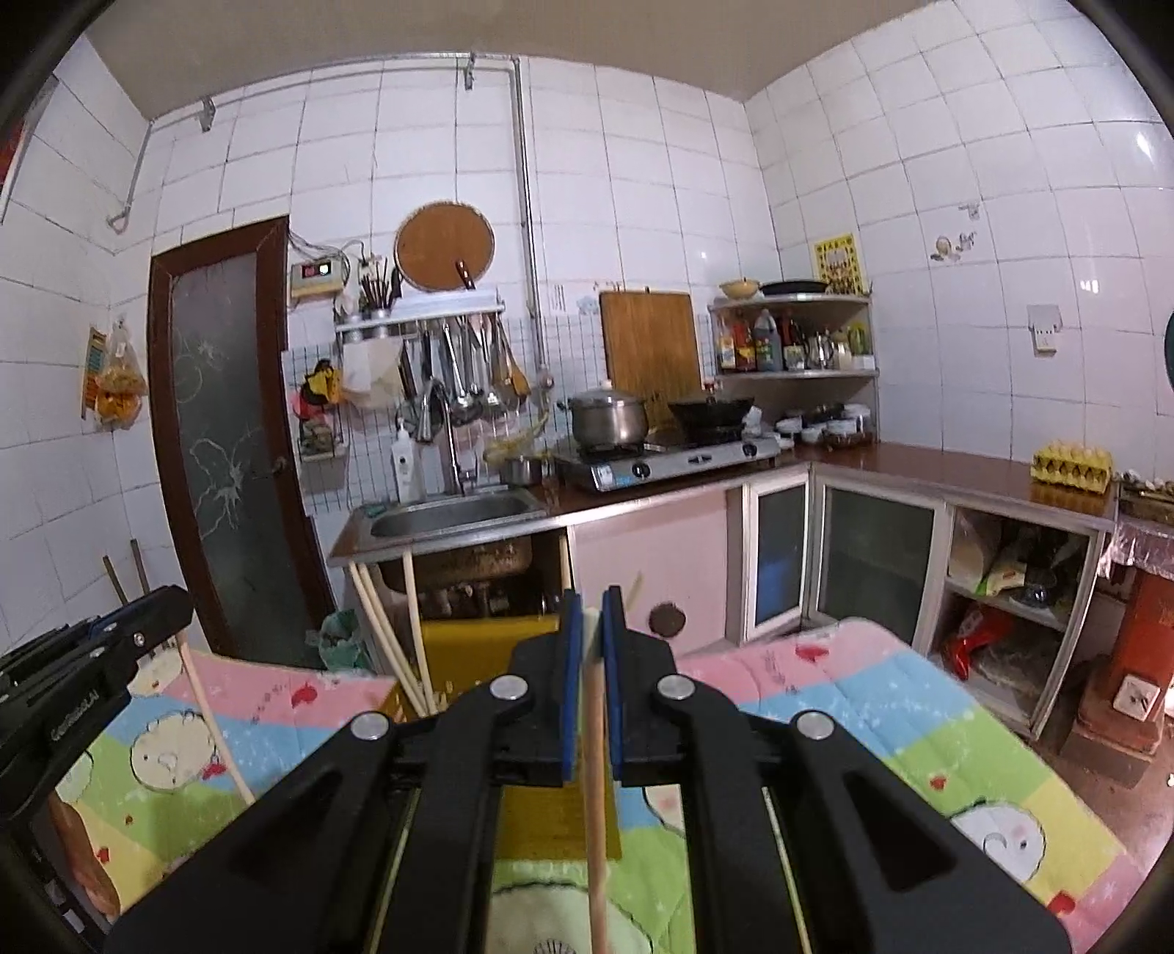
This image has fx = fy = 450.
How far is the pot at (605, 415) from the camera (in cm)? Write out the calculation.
Real span ≈ 24.6 cm
Opposite edges: (572, 435), (643, 403)
Span in pixels = √((643 − 572)² + (435 − 403)²) = 78 px
Distance = focal length × real span / span in pixels = 450 × 24.6 / 78 = 141.9 cm
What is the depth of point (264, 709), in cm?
38.0
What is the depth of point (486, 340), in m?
1.520
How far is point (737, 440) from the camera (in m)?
1.470
